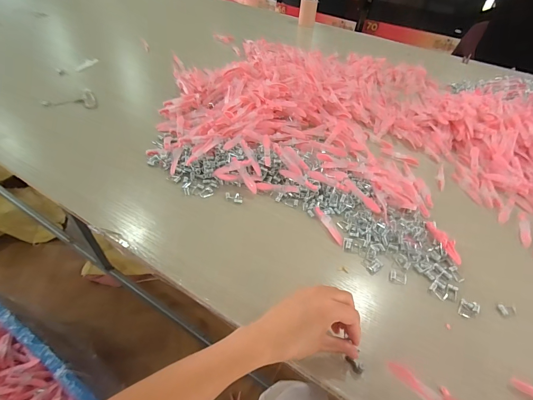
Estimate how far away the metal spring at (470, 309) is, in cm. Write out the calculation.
Endpoints: (458, 306), (479, 312)
Real span ≈ 2.9 cm
Span in the image = √((479 - 458)² + (312 - 306)²) = 22 px
Focal length ≈ 300 px
Distance = focal length · real span / span in the image = 300 · 2.9 / 22 = 39.5 cm
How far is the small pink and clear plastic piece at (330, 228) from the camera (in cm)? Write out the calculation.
Endpoints: (315, 206), (343, 244)
Real span ≈ 7.5 cm
Span in the image = √((343 - 315)² + (244 - 206)²) = 47 px
Distance = focal length · real span / span in the image = 300 · 7.5 / 47 = 47.9 cm
